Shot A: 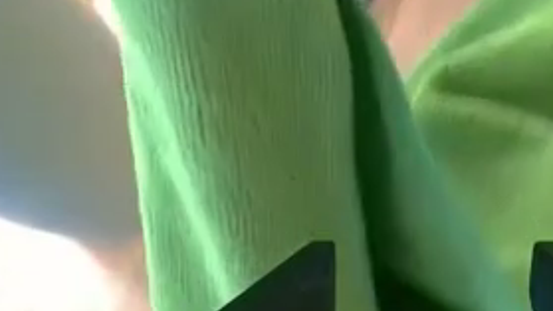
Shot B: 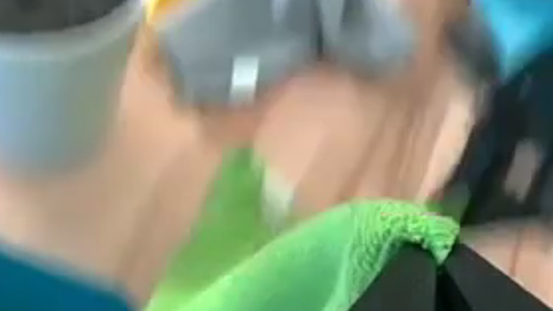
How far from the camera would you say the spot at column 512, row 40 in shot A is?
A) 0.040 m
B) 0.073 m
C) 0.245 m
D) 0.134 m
C)

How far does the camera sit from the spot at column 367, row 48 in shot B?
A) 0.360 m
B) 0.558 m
B)

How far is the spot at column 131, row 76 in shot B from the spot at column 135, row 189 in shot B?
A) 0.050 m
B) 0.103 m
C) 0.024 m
B)

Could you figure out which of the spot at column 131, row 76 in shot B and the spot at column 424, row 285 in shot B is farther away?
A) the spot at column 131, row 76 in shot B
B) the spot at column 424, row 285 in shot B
A)

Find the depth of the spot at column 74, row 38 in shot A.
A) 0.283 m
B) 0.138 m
A)

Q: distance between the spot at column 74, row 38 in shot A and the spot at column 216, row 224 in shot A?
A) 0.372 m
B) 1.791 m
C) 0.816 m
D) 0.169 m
D)

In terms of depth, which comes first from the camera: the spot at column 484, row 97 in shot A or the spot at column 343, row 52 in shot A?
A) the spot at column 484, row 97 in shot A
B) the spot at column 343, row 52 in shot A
B)

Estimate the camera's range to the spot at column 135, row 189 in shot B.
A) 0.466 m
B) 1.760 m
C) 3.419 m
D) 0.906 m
A)

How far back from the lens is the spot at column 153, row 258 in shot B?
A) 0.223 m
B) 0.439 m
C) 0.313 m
B)

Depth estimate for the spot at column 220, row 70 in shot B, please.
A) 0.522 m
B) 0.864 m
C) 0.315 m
A)

